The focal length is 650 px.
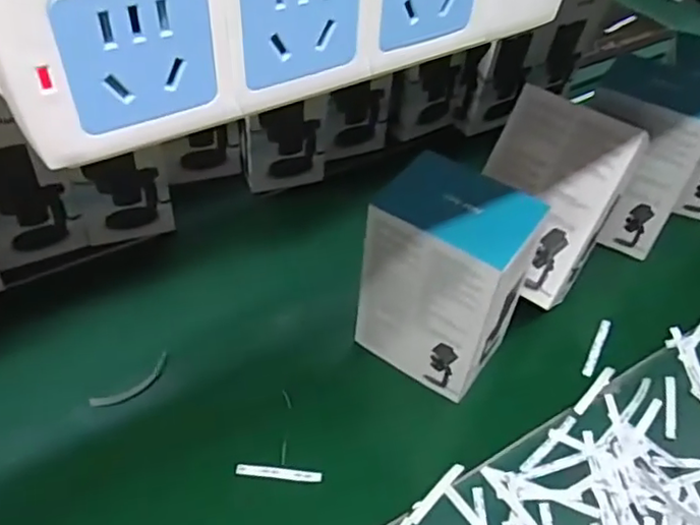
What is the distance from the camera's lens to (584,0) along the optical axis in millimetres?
1008

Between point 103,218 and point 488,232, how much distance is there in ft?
1.680

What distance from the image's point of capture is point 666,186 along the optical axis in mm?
841

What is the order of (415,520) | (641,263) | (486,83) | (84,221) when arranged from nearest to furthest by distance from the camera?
1. (415,520)
2. (84,221)
3. (641,263)
4. (486,83)

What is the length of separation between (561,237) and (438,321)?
0.195 meters

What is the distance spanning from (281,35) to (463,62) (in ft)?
3.014

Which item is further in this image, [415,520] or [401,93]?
[401,93]

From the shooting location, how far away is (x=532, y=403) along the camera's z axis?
0.903 metres

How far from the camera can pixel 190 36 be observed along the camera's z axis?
0.151 metres

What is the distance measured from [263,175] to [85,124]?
0.808 meters

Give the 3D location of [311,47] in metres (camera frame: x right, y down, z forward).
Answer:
(-0.010, -0.057, 0.172)

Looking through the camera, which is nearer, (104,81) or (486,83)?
(104,81)

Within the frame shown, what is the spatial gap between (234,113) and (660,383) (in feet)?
2.429

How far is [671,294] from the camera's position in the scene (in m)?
0.984

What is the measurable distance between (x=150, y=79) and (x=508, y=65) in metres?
0.961

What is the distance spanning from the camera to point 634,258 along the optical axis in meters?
0.923

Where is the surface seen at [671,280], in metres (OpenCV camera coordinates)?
(0.484, 0.027, 0.973)

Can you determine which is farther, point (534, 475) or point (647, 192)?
point (647, 192)

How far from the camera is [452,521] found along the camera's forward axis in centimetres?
64.7

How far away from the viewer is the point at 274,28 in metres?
0.162

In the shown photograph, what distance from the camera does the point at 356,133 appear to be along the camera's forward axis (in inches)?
40.53

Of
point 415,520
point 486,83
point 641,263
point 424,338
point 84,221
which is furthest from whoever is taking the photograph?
point 486,83

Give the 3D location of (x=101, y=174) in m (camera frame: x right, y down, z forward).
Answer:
(-0.306, -0.108, 0.794)
